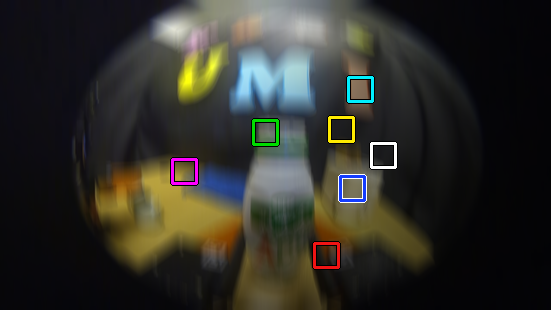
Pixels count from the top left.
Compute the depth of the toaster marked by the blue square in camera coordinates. Approximately 28.8 cm.
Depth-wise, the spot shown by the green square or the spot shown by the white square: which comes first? It's the spot shown by the green square.
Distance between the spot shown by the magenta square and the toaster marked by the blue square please Around 72.2 cm.
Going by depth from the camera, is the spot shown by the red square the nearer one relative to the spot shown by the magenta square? Yes.
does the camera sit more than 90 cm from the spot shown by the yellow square No.
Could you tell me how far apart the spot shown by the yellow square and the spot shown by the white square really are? Around 23.9 cm, point to point.
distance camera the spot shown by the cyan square Close to 44.4 cm.
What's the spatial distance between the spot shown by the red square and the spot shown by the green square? About 10.0 cm.
